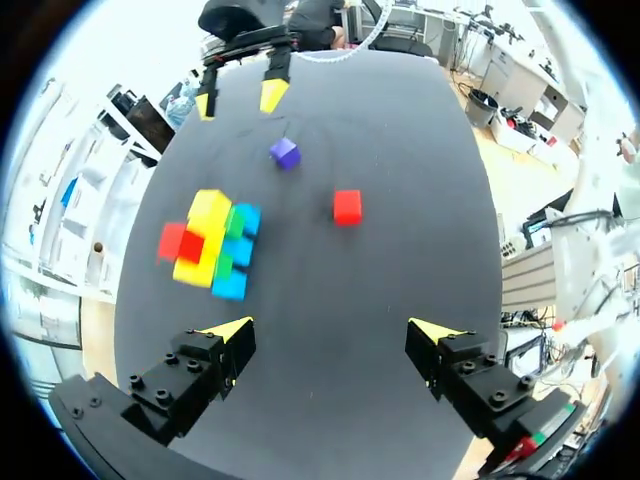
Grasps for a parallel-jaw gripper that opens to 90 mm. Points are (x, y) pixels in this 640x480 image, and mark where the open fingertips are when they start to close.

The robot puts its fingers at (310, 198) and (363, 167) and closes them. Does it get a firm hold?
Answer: No

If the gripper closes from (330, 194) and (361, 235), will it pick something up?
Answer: Yes

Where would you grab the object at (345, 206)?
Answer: [[326, 213], [368, 211]]

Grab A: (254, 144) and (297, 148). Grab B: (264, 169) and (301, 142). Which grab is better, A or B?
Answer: B

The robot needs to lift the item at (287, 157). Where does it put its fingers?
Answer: [[273, 168], [300, 147]]

